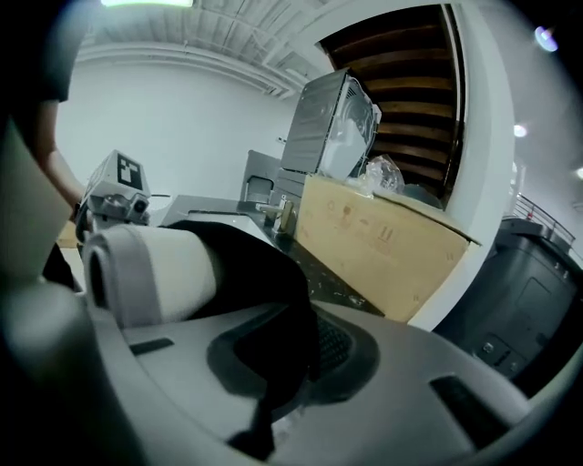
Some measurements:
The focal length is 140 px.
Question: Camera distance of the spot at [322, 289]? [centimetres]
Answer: about 34.1 cm

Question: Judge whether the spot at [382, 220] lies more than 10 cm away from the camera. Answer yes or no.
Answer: yes

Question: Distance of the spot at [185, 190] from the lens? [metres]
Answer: about 1.782 m

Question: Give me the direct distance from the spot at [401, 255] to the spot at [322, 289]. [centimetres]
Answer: about 21.0 cm

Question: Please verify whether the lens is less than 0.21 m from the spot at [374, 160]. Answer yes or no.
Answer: no

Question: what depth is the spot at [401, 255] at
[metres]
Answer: about 0.257 m

